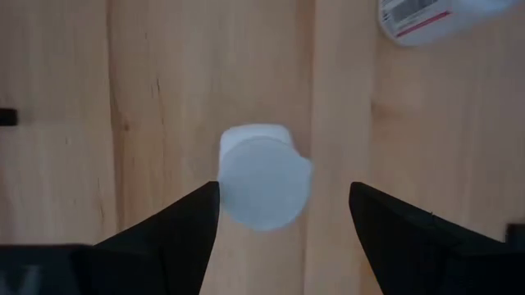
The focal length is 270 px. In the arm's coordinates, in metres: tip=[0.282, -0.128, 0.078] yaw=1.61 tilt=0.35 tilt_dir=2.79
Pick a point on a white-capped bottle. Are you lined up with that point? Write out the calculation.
White-capped bottle: at (262, 180)
Spot straight below the gripper: (288, 196)
Gap right in the picture: about -0.011 m
Gap up in the picture: about 0.007 m
Picture right, in the arm's axes = (cos(yaw), sin(yaw)) = (cos(1.61), sin(1.61)) = (-0.039, 0.999)
Picture up, in the arm's axes = (-sin(yaw), cos(yaw)) = (-0.999, -0.039)
Move = gap right * picture right + gap up * picture up = -0.011 * (-0.039, 0.999) + 0.007 * (-0.999, -0.039) = (-0.007, -0.011) m
Target = tip + move = (0.282, -0.128) + (-0.007, -0.011) = (0.275, -0.139) m
Distance to move = sqrt((-0.007)^2 + (-0.011)^2) = 0.013 m
Lined up (within 0.02 m)? 0.013 < 0.02, so yes
